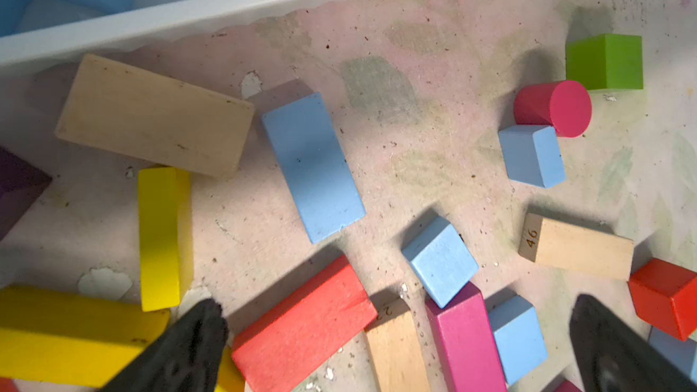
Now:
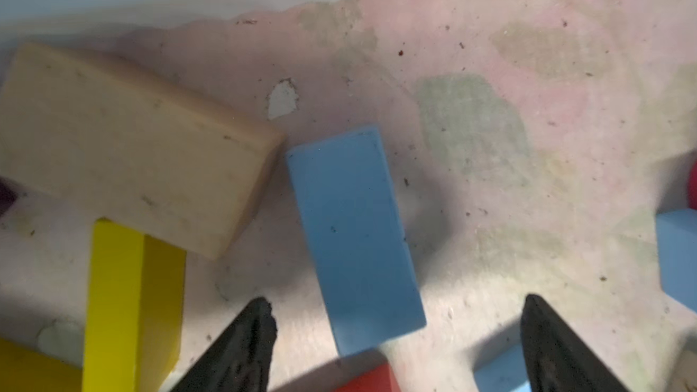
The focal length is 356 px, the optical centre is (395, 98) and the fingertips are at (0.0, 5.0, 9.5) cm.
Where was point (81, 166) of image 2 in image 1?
[132, 129]
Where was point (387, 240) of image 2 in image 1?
[335, 163]
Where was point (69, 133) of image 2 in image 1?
[123, 109]
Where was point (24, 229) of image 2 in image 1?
[59, 202]
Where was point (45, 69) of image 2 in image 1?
[103, 70]
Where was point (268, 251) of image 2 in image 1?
[252, 191]
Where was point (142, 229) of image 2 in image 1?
[177, 166]
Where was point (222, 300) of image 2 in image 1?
[222, 231]
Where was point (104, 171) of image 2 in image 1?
[149, 131]
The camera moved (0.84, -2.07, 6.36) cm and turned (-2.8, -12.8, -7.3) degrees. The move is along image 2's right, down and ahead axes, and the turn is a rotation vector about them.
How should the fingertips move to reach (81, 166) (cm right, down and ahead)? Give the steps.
In image 1: (132, 129)
Lens distortion: small
Corrected for the turn = (132, 129) rotated by (2.8, 12.8, 7.3) degrees = (239, 84)
Shift in x = 239 - 81 = 158 px
Pixels from centre = 239 - 395 = -156 px
Depth = (focal length * move right - pixels from centre * move ahead) / shift = (356 * 0.84 - (-156) * 6.36) / 158 = (299.04 - (-992.16)) / 158 = 1291.2 / 158 = 8.2 cm
Right of the camera ≈ -7.2 cm
Down from the camera ≈ 1.4 cm
Offset = (right, down, depth) - fingertips = (-7.2, 1.4, 8.2) - (0.0, 5.0, 9.5) = (-7.2, -3.6, -1.3) cm
Would the fingertips close on that exact spot? no
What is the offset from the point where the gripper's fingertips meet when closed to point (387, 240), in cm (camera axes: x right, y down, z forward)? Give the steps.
In image 1: (335, 163)
Lens distortion: small
Corrected for the turn = (335, 163) rotated by (2.8, 12.8, 7.3) degrees = (409, 141)
Shift in y = 141 - 240 = -99 px
Pixels from centre = 141 - 98 = 43 px
Depth = (focal length * move down - pixels from centre * move ahead) / shift = (356 * (-2.07) - 43 * 6.36) / (-99) = (-736.92 - 273.48) / (-99) = -1010.4 / (-99) = 10.2 cm
Right of the camera ≈ -0.2 cm
Down from the camera ≈ 3.8 cm
Offset = (right, down, depth) - fingertips = (-0.2, 3.8, 10.2) - (0.0, 5.0, 9.5) = (-0.2, -1.2, 0.7) cm
Would the fingertips close on that exact spot? maybe
